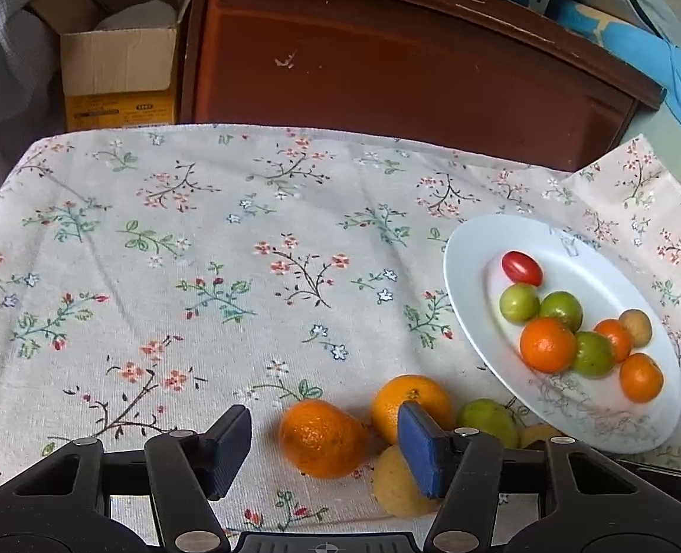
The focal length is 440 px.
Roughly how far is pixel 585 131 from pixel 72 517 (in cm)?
50.1

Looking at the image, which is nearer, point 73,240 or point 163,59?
point 73,240

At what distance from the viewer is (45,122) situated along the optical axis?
0.385 m

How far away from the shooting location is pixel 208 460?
103 mm

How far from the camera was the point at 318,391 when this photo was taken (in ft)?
0.634

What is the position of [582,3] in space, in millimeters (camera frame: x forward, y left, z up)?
(494, -363, 416)

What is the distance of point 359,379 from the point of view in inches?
7.99

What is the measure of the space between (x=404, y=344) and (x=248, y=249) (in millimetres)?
103

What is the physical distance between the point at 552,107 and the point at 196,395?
15.64 inches

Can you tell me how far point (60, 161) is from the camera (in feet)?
0.858

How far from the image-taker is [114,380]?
0.553ft

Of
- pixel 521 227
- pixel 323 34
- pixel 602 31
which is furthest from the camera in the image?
pixel 602 31

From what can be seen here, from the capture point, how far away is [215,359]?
0.627 feet

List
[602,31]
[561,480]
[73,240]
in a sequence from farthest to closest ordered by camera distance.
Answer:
[602,31], [73,240], [561,480]

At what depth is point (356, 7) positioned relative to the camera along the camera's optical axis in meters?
0.280

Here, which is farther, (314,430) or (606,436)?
(606,436)

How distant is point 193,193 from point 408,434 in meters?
0.213

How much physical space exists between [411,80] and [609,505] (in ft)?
1.119

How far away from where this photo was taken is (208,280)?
0.225 m

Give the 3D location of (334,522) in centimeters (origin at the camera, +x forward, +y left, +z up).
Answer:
(14.9, 0.2, -9.3)

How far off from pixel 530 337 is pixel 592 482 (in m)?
0.156

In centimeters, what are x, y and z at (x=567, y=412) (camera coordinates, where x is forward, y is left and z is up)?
(20.2, -12.0, -7.0)

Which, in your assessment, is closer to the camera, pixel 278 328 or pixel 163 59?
pixel 278 328
